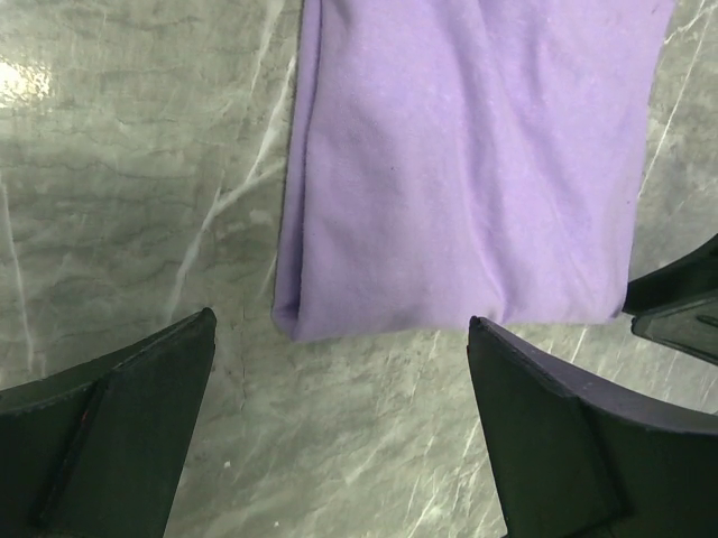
**Is point (695,241) at less than 700 mm from the camera?**
yes

**Depth-wise, point (322,196) or point (129,33): which comes first?**
point (129,33)

**Tell me: point (81,182) or point (295,256), which is nearer the camera?**
point (81,182)

